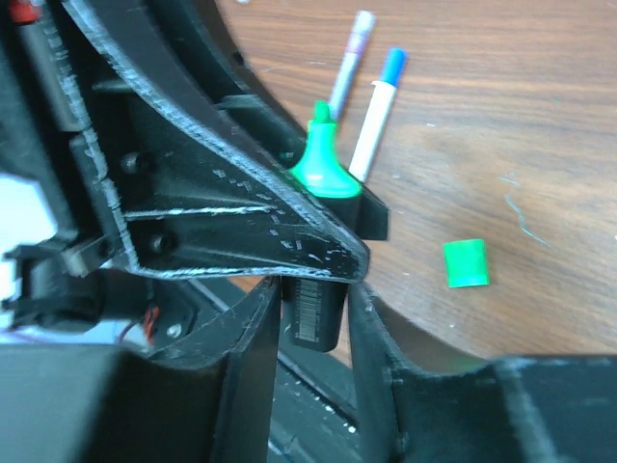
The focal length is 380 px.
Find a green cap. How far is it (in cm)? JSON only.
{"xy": [466, 256], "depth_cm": 25.1}
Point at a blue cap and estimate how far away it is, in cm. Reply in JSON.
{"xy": [397, 57], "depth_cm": 31.1}
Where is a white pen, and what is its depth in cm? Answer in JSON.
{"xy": [382, 98], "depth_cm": 31.4}
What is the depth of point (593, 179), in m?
0.227
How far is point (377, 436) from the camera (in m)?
0.067
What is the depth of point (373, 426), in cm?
7.0
